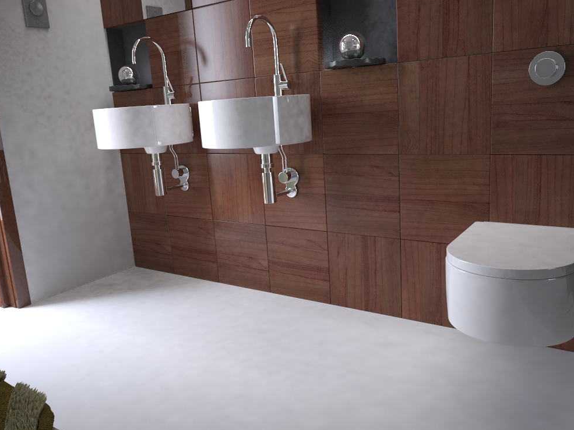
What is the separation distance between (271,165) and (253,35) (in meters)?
0.56

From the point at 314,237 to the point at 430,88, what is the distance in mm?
756

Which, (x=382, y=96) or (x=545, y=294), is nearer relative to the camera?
(x=545, y=294)

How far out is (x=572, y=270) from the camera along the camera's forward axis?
1.20 m

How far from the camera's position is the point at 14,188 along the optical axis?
2308 millimetres

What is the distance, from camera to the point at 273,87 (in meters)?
2.11

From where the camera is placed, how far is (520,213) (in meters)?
1.66

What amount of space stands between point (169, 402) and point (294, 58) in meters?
1.33

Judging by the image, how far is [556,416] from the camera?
1.35 m

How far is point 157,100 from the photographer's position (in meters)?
2.51

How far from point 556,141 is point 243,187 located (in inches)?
49.8

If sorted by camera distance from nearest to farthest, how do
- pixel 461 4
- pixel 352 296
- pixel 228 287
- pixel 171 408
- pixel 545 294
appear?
pixel 545 294 < pixel 171 408 < pixel 461 4 < pixel 352 296 < pixel 228 287

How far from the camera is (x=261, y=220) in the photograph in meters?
2.30

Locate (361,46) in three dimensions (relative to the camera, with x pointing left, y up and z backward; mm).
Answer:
(-261, 594, -1824)

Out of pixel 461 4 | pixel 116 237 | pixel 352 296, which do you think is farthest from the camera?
pixel 116 237

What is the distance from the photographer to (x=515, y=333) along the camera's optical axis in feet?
4.03

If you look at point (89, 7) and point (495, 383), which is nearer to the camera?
point (495, 383)

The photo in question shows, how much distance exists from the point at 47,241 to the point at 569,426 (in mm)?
2216

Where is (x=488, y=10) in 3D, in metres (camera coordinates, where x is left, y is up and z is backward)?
(-0.62, 0.63, -1.60)

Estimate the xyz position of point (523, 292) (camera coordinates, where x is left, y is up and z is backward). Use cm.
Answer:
(-54, -18, -119)

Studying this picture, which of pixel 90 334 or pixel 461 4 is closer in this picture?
pixel 461 4

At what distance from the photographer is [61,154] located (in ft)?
8.15

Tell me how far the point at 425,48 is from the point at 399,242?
2.28 feet
